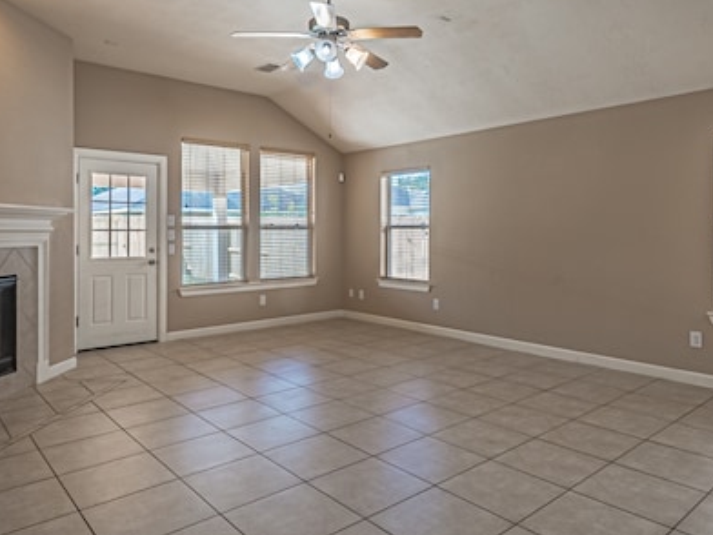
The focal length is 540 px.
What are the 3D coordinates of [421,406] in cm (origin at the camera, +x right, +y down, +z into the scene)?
(48, 100, 403)

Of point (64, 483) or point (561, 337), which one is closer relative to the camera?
point (64, 483)

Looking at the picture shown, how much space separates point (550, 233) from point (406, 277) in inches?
85.7

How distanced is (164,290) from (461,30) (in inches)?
164

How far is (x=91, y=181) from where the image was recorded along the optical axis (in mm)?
5631

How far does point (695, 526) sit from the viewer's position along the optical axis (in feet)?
7.92

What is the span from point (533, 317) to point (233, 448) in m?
3.47

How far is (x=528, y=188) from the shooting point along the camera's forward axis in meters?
5.52

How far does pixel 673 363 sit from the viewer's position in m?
4.57

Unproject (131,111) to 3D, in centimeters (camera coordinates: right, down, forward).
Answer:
(-243, -171, 581)

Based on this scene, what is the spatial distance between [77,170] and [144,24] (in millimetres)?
1795

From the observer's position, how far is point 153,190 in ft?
19.8

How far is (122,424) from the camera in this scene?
12.1 feet

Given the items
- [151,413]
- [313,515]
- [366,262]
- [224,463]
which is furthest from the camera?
[366,262]

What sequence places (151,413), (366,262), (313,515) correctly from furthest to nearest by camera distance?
1. (366,262)
2. (151,413)
3. (313,515)

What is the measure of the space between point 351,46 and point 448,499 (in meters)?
2.83

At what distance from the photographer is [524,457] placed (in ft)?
10.3

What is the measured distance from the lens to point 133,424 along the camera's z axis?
369cm

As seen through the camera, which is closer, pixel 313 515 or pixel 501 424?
pixel 313 515

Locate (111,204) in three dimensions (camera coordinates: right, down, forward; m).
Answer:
(-2.59, -0.69, 5.77)

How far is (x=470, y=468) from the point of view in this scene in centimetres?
301

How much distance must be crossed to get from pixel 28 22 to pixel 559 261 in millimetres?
5185

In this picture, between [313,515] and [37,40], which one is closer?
[313,515]
